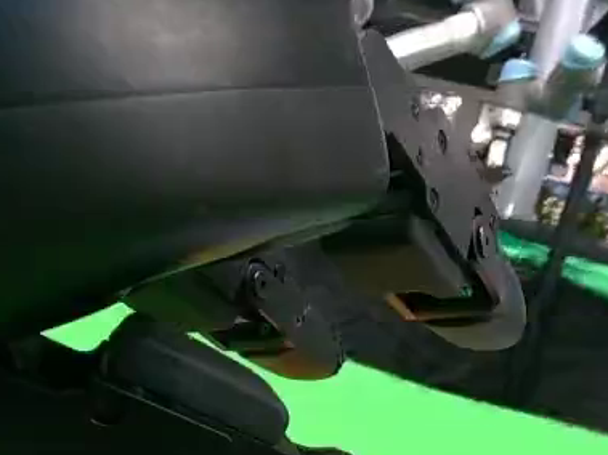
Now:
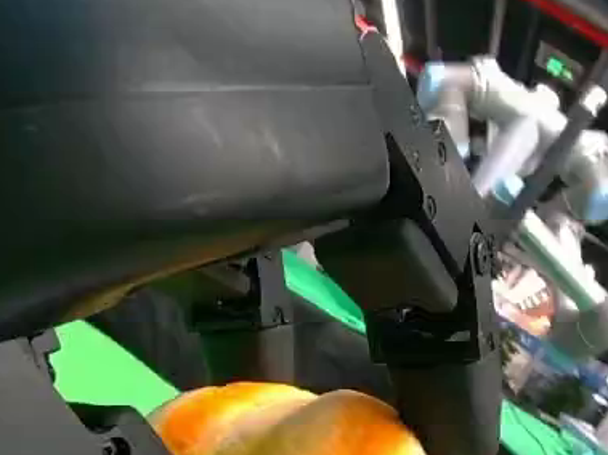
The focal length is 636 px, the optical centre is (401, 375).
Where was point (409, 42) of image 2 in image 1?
out of view
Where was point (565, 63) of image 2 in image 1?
out of view
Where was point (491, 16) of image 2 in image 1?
out of view
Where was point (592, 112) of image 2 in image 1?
out of view
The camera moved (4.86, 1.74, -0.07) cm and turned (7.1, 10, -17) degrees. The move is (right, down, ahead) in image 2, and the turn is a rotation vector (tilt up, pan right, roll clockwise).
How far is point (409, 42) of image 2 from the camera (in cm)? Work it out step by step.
In image 1: out of view, so can't triangulate
Estimated depth ≈ 531.9 cm
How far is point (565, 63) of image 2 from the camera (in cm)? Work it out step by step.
In image 1: out of view, so can't triangulate
Estimated depth ≈ 518.6 cm
